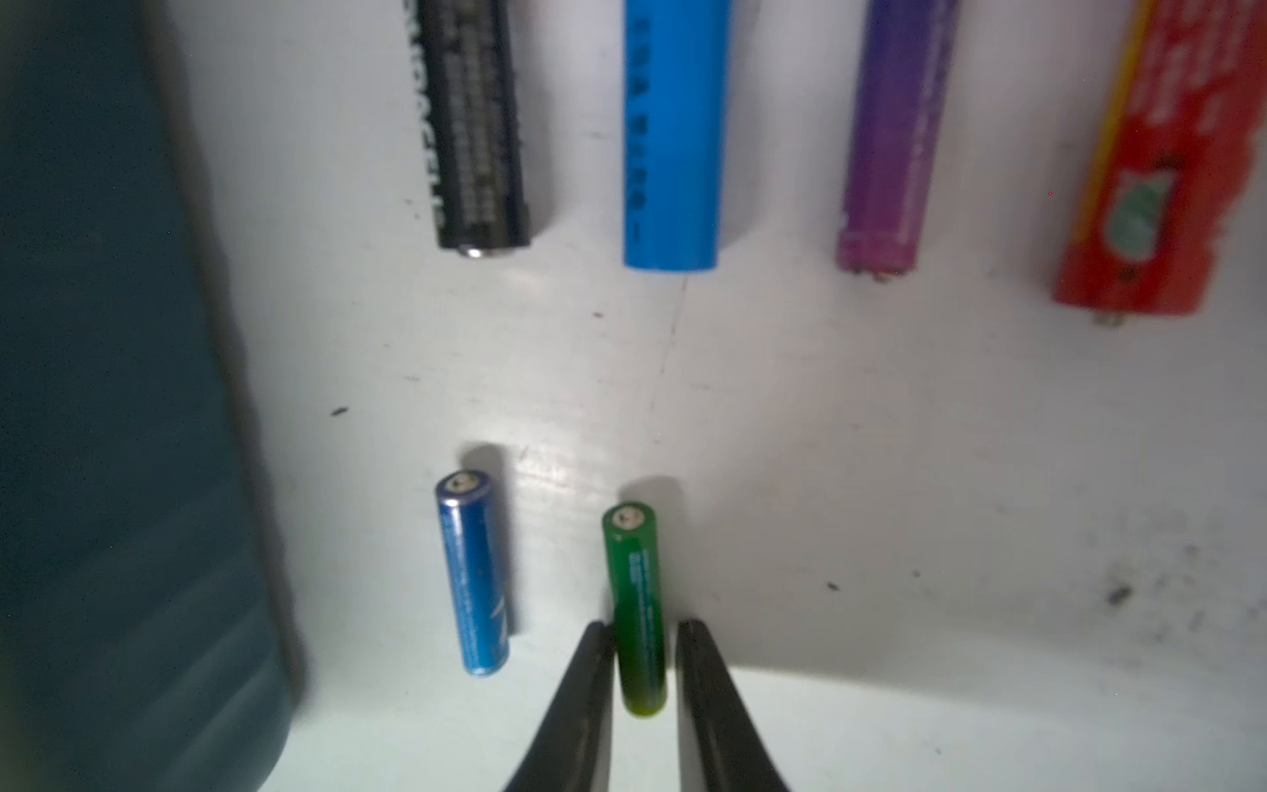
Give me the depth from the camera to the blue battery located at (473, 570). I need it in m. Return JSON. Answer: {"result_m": 0.088}
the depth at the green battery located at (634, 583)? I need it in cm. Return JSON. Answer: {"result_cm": 8.3}
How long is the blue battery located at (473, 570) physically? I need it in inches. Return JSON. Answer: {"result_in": 1.7}
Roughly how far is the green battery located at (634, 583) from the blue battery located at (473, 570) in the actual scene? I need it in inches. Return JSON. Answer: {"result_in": 1.3}
